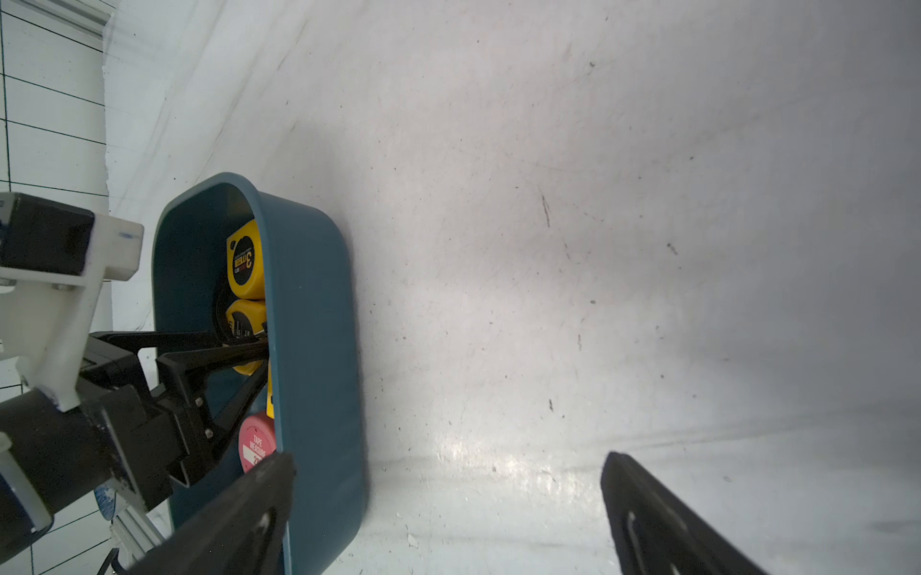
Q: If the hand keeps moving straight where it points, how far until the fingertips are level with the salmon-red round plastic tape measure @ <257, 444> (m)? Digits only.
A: 0.109
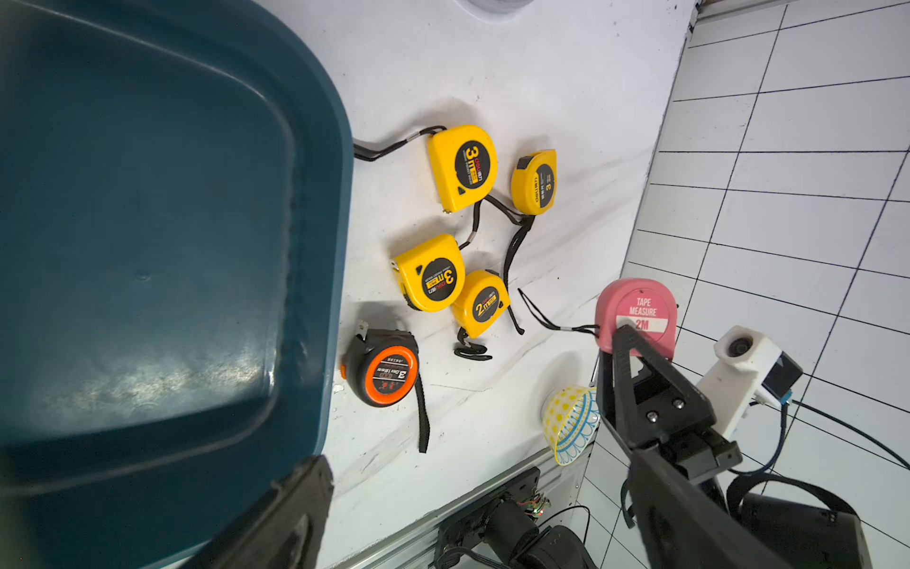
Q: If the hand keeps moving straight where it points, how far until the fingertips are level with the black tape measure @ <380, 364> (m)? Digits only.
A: 0.131
